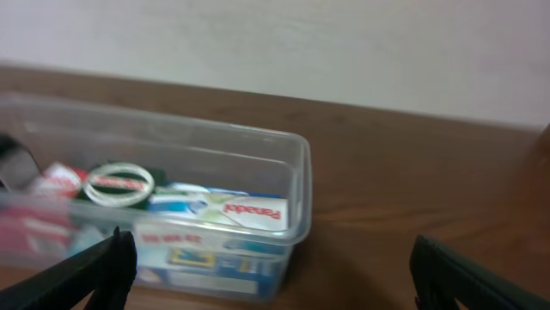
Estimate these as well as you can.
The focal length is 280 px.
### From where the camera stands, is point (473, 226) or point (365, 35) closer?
point (473, 226)

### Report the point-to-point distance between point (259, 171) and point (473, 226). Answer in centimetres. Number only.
27.2

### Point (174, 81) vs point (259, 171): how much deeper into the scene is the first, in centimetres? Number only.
29.9

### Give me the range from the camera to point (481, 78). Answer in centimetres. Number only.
55.0

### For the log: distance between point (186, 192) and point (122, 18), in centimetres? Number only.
46.6

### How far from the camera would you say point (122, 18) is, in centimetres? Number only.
53.7

